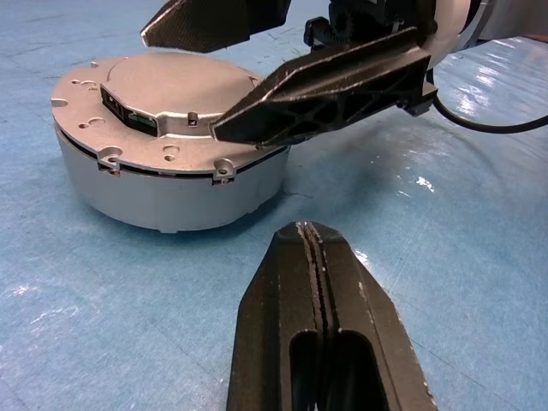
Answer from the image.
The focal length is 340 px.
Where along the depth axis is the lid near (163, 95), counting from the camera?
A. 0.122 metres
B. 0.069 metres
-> A
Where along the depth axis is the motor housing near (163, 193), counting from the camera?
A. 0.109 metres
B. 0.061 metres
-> A
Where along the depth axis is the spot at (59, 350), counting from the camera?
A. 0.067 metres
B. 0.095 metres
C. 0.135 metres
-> B
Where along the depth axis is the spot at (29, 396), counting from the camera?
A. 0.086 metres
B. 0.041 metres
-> A
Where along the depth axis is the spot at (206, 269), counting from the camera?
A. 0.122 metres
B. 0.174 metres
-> A
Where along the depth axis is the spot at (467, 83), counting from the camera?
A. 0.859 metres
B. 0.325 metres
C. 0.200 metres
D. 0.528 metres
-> B
